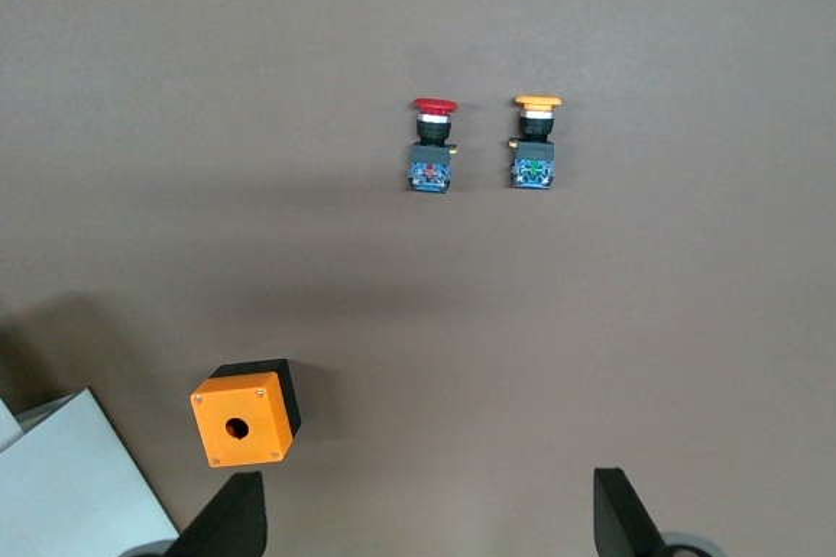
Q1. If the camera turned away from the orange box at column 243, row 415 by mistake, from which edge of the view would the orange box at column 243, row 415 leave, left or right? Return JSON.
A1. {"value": "left"}

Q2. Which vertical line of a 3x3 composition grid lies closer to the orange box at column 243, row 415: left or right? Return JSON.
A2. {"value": "left"}

